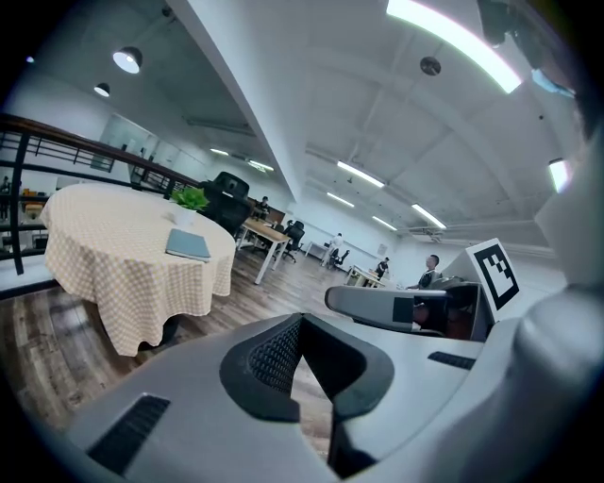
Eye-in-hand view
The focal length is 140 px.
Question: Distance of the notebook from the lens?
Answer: 0.46 m

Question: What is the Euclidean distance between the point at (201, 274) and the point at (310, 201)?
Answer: 5.72 m

